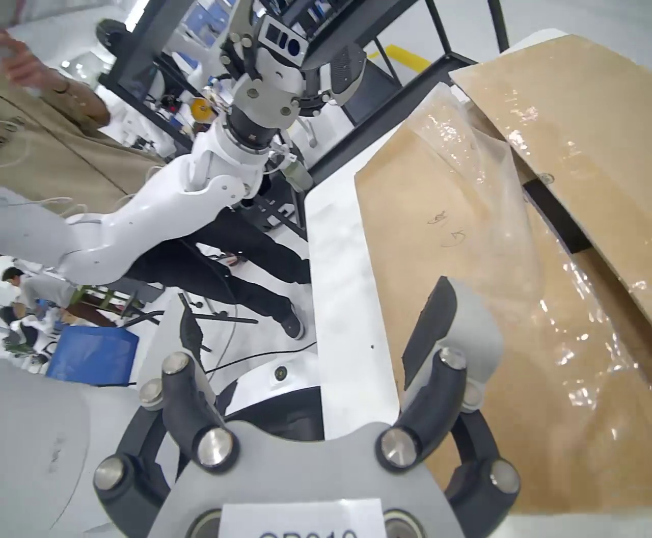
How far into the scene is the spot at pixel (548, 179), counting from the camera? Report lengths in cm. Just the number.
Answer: 14.2
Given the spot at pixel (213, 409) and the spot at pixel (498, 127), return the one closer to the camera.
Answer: spot at pixel (213, 409)
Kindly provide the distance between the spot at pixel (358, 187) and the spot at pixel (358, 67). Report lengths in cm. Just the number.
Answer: 11.6
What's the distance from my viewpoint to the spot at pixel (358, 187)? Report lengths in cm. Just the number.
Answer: 27.4
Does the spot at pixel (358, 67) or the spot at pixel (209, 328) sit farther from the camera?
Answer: spot at pixel (209, 328)
